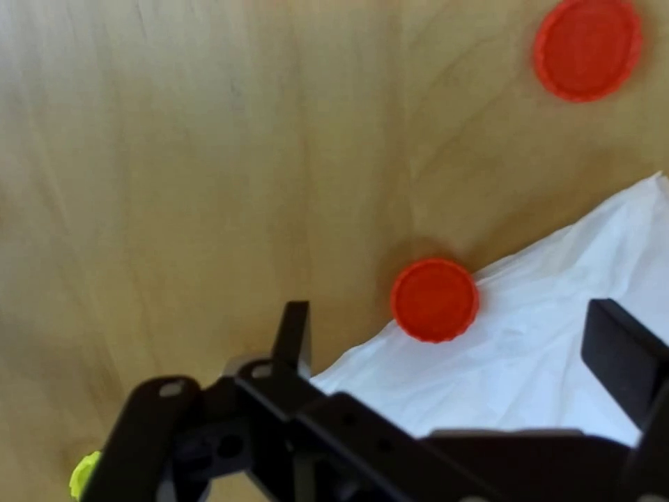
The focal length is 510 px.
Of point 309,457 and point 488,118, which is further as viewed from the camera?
point 488,118

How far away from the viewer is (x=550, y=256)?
0.608 ft

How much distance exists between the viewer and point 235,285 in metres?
0.191

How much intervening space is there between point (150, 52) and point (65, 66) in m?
0.027

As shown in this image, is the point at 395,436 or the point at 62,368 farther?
the point at 62,368

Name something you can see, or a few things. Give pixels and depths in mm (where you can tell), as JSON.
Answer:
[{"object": "red disc", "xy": [435, 299], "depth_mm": 186}, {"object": "yellow disc", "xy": [85, 473]}, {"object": "crumpled white napkin", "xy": [533, 369], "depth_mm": 203}]

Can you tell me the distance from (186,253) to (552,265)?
0.439 feet

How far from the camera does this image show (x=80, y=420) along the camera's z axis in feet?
0.695

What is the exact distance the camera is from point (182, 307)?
19.4 cm

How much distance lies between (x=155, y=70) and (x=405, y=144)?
8.3 cm

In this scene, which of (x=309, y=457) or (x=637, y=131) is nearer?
(x=309, y=457)

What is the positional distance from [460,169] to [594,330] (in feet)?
0.221

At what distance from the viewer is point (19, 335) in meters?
0.197

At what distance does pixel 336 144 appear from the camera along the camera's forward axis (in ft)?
0.565

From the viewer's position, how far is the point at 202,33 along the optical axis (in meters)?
0.159

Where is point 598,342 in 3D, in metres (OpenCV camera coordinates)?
(0.078, 0.027, 0.148)

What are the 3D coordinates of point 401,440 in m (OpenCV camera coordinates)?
(0.011, 0.032, 0.085)

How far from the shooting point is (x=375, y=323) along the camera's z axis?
0.198 metres
